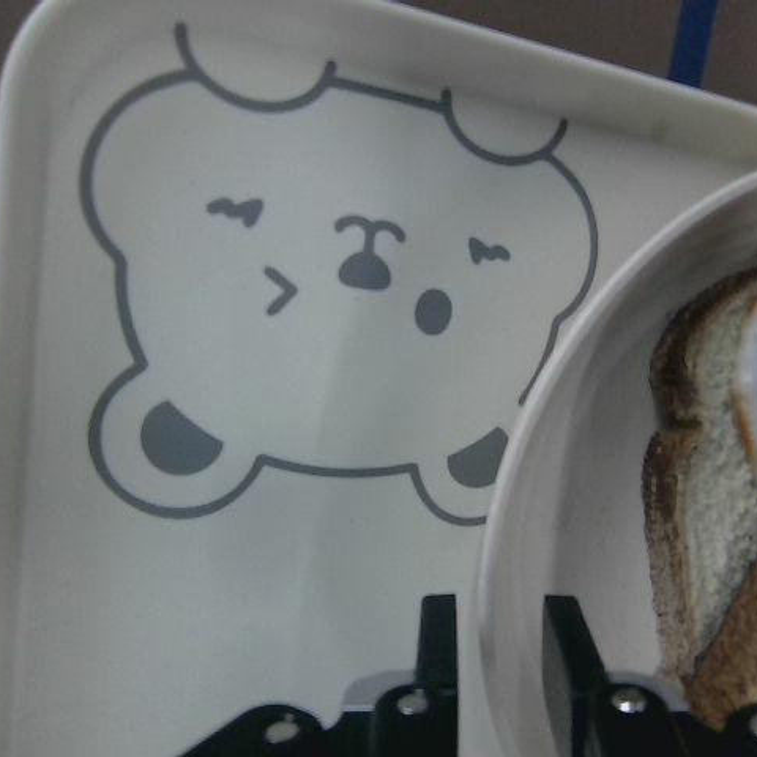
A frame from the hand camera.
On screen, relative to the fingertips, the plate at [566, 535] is higher.
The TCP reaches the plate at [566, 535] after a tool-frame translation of 0.7 in to the right, 0.6 in up and 1.1 in forward.
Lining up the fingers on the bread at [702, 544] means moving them 2.0 in to the right and 0.6 in up.
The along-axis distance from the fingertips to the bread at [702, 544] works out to 0.9 in.
